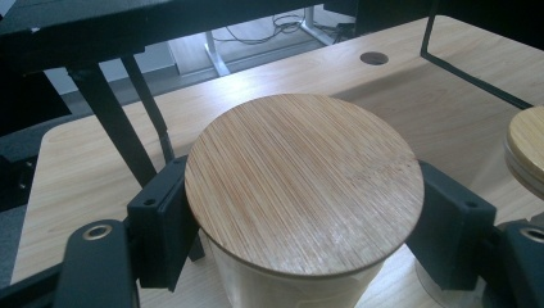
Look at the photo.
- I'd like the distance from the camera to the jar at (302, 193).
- 2.5 inches.
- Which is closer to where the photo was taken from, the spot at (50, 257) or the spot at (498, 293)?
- The spot at (498, 293).
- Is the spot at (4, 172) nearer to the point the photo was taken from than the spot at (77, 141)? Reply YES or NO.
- NO.
